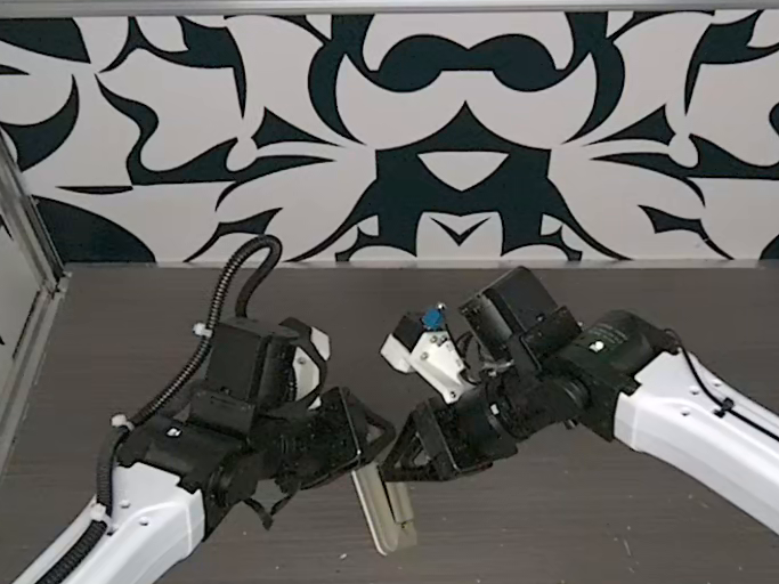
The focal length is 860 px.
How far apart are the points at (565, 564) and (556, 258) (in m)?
0.499
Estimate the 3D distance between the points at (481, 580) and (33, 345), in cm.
71.7
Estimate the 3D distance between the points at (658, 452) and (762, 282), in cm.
77.0
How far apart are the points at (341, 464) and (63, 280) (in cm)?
72.8
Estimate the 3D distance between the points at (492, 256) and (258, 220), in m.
0.339
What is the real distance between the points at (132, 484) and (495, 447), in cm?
28.6
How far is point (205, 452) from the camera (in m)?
0.586
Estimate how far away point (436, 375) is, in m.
0.741
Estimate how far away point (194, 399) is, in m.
0.640
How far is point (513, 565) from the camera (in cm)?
94.0
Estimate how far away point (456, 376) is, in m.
0.737
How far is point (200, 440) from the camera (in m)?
0.590
